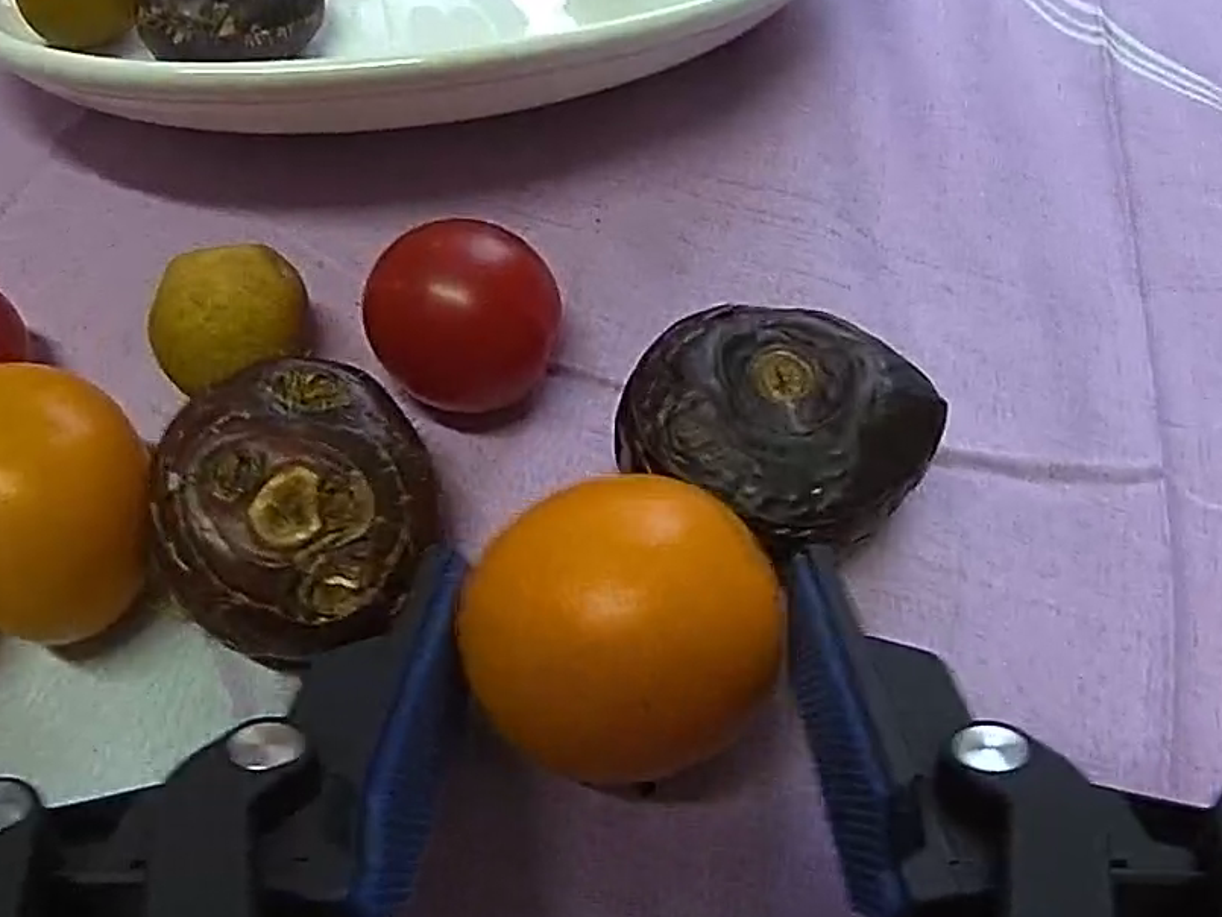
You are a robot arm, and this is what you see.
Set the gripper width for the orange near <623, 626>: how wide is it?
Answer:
3.7 centimetres.
